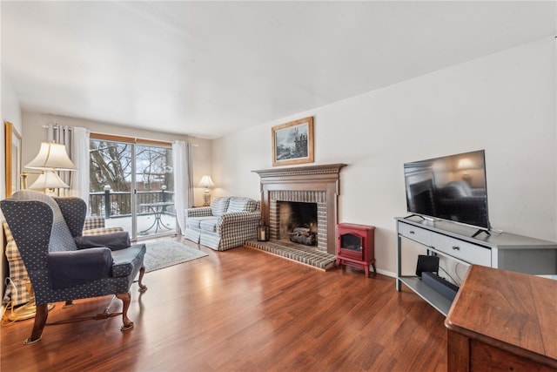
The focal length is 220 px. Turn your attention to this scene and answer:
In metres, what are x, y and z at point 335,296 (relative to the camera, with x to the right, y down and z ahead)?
(0.57, 1.11, 2.25)

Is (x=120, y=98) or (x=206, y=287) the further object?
(x=120, y=98)

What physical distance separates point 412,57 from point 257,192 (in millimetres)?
3280

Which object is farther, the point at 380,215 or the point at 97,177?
the point at 97,177

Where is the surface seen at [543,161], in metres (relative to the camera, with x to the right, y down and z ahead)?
(2.14, -0.20, 1.81)

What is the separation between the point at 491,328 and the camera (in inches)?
22.2

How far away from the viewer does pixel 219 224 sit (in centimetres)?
382

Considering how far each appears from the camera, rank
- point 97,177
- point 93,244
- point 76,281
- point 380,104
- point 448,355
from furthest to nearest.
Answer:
point 97,177
point 380,104
point 93,244
point 76,281
point 448,355

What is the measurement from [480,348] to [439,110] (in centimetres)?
245

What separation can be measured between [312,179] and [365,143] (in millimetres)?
953

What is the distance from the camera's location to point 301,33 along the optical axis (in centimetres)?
175

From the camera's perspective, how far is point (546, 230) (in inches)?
71.1

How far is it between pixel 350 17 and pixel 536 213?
2.16m

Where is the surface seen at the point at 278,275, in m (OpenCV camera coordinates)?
(0.01, 1.11, 2.77)

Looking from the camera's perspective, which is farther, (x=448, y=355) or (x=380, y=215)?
(x=380, y=215)

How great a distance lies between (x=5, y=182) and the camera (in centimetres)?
219

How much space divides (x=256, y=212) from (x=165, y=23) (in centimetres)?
318

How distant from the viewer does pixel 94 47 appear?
1.90 meters

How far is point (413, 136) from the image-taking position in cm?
253

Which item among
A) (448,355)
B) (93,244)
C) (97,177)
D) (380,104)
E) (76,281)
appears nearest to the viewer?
(448,355)

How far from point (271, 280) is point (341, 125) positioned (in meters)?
2.26

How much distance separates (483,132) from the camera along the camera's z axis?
6.87 feet

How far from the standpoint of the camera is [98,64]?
215 centimetres
